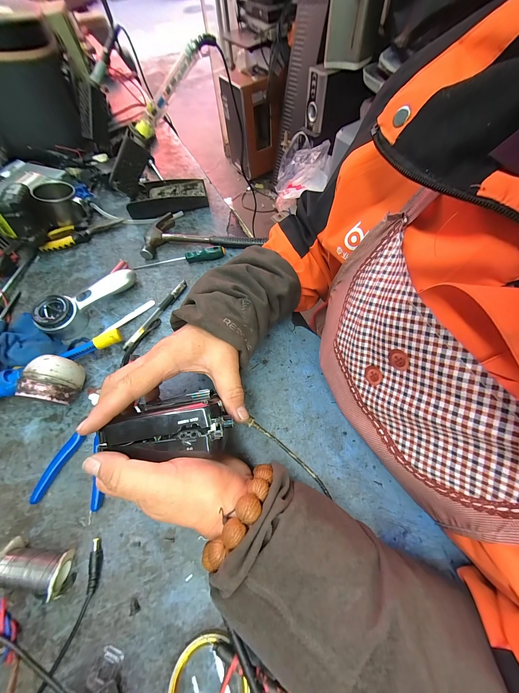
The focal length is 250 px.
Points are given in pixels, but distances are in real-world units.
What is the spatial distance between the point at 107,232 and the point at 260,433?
1.640ft

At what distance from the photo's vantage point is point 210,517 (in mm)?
186

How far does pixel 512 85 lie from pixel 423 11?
5.170 feet

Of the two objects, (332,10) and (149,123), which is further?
(332,10)

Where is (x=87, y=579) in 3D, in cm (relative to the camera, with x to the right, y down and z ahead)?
(-17.8, 24.0, 25.5)

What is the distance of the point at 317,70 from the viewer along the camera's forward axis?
4.120 ft

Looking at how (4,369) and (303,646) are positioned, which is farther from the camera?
(4,369)

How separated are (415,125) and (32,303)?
0.562 meters

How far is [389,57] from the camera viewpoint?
1.237 metres

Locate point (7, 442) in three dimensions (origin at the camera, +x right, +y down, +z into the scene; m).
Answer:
(-0.327, 0.124, 0.321)

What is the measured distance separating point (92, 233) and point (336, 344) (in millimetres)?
530

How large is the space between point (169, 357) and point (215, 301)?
0.262 ft

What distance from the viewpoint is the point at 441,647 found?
0.158 metres

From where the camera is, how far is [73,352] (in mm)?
350

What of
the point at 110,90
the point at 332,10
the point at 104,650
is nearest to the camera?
the point at 104,650

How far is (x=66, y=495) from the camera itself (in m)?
0.291

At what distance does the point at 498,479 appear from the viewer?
0.152 metres

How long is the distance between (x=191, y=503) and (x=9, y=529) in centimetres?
26.5

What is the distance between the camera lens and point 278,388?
0.337 meters

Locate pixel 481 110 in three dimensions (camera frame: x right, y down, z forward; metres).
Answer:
(0.124, -0.132, 0.138)

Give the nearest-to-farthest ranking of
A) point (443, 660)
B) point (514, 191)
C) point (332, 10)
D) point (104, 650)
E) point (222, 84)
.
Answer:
point (514, 191) → point (443, 660) → point (104, 650) → point (332, 10) → point (222, 84)

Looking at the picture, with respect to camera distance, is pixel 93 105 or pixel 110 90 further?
pixel 110 90

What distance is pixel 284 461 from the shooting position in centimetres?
29.6
